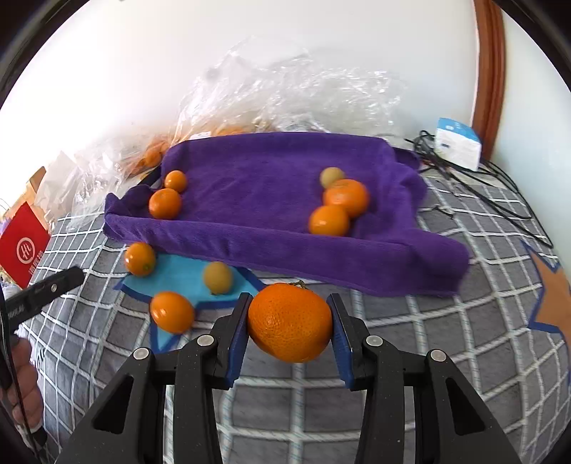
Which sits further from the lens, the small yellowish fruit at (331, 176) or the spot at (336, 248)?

the small yellowish fruit at (331, 176)

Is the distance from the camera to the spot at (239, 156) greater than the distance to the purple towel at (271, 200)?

yes

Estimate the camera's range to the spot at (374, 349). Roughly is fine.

7 centimetres

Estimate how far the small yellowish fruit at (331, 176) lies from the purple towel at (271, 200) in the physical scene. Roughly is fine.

7 centimetres

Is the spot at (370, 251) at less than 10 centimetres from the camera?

no

